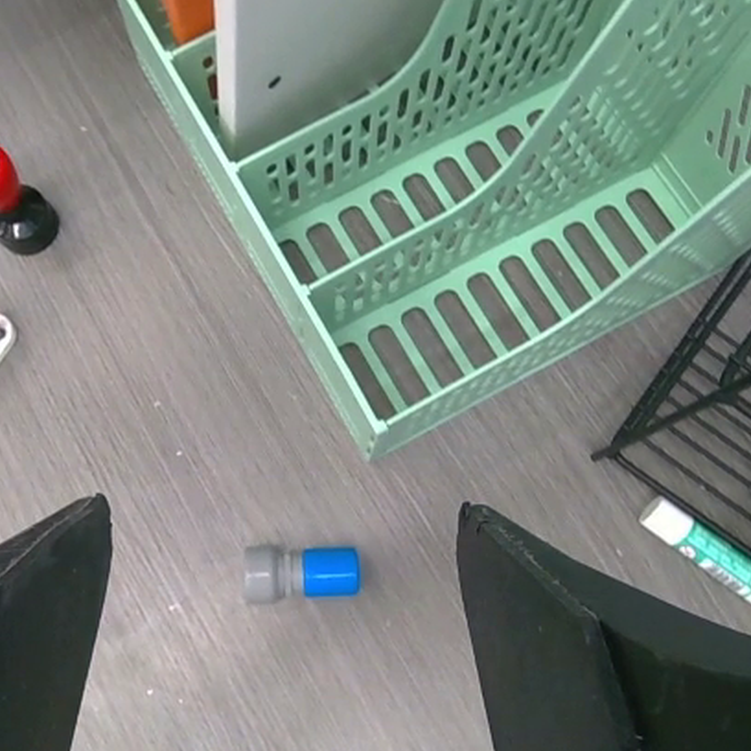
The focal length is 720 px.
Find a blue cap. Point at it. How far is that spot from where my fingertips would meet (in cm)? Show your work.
Where the fingertips would meet: at (280, 520), depth ≈ 14.9 cm
Blue cap: at (330, 567), depth ≈ 39.6 cm
Ahead = object depth − fingertip depth = 39.6 − 14.9 = 24.7 cm
Right of the fingertips ≈ 2.3 cm
Down from the fingertips ≈ 5.6 cm
Distance = √(ahead² + right² + down²) = √(24.7² + 2.3² + 5.6²) = 25.4 cm
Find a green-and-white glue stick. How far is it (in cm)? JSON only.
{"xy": [669, 521], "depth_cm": 40.0}
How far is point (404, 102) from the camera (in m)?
0.448
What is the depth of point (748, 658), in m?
0.069
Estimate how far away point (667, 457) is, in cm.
41.5
